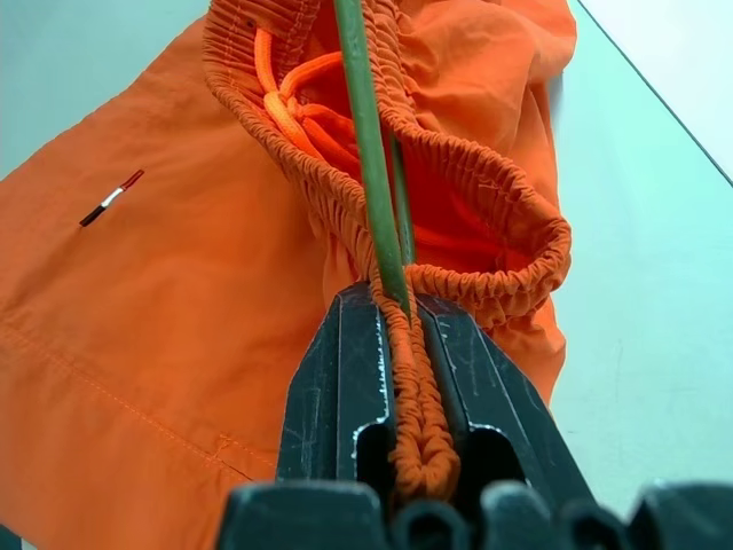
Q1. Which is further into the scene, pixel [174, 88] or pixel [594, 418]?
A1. pixel [174, 88]

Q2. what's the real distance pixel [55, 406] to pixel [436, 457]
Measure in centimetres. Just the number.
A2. 16.6

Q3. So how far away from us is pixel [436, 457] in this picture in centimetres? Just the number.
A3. 5.8

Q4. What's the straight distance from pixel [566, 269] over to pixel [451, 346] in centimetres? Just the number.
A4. 4.5

